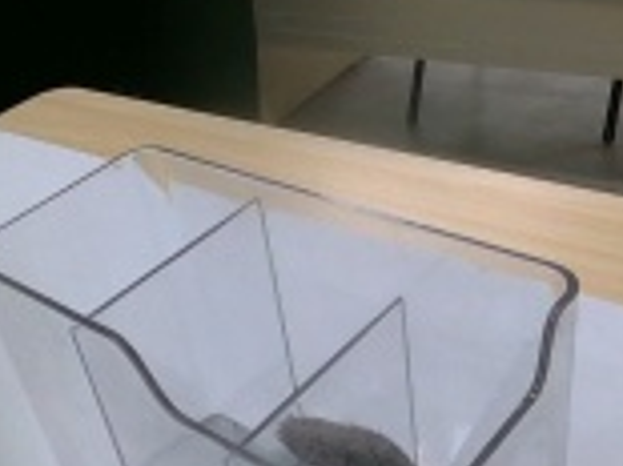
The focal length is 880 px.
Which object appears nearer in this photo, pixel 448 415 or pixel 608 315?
pixel 448 415

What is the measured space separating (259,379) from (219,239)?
0.050m

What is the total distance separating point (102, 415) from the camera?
0.192 metres

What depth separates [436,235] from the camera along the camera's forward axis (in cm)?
18.3

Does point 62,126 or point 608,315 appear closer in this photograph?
point 608,315

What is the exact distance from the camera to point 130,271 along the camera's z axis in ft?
0.756

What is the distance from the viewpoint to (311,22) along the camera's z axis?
1703 millimetres

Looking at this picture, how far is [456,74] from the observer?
2156 millimetres

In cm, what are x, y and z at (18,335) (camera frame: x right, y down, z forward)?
(-6.9, 2.4, 20.2)

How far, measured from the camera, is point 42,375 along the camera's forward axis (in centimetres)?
20.6

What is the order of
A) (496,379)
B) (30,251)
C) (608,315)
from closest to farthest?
(496,379), (30,251), (608,315)

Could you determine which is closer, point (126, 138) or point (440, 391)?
point (440, 391)

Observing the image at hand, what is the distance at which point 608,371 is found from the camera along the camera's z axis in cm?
28.0

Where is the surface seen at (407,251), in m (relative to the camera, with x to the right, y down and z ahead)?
(0.021, 0.004, 0.190)

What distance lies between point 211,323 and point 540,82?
194.8 centimetres

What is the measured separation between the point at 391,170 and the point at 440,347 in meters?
0.269

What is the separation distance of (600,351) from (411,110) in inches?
70.16

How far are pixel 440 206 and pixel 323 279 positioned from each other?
21.7cm

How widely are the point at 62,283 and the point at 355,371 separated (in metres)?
0.080

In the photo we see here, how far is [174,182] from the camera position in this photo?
0.229 m

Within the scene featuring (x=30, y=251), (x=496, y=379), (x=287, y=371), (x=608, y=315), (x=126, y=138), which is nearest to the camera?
(x=496, y=379)

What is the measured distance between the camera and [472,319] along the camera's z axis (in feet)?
0.607

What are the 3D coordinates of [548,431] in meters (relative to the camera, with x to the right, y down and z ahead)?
(0.046, 0.039, 0.168)
